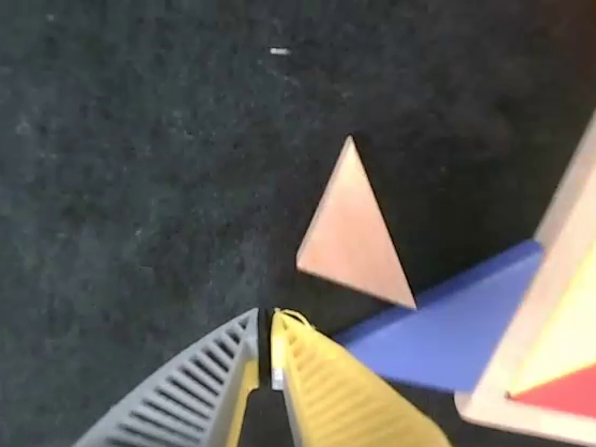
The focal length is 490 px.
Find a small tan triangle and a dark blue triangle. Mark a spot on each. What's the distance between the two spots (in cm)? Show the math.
Small tan triangle: at (353, 230), depth ≈ 12.7 cm
Dark blue triangle: at (441, 333), depth ≈ 13.2 cm
Difference in the image plane ≈ 3.7 cm
Depth difference = 13.2 - 12.7 = 0.5 cm
Distance = √(difference in the image plane² + depth difference²) = √(3.7² + 0.5²) = 3.7 cm
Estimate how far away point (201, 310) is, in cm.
13.8
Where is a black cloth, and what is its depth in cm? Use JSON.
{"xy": [121, 162], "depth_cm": 12.1}
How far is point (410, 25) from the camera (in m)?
0.108
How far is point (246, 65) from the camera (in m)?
0.112
